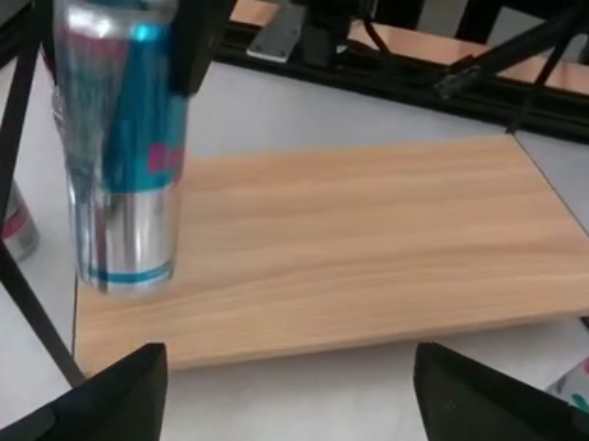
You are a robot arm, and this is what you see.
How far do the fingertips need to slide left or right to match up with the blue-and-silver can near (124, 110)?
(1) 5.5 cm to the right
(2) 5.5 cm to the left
(2)

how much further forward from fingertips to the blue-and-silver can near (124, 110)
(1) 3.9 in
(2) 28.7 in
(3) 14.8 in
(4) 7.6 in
(1)

